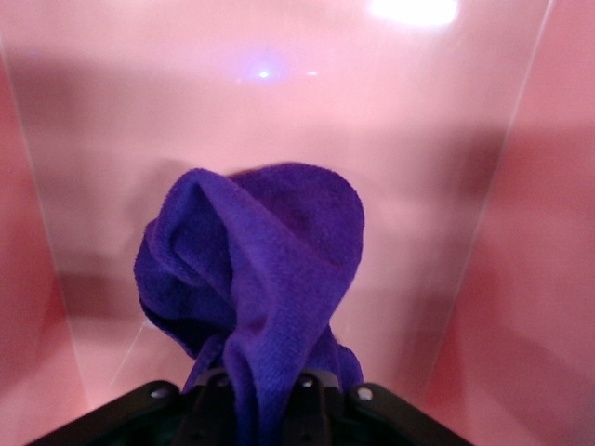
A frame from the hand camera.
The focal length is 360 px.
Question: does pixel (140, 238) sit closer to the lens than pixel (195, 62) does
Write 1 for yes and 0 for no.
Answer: 0

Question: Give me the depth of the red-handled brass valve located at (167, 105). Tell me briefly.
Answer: The camera can't see the red-handled brass valve from here.

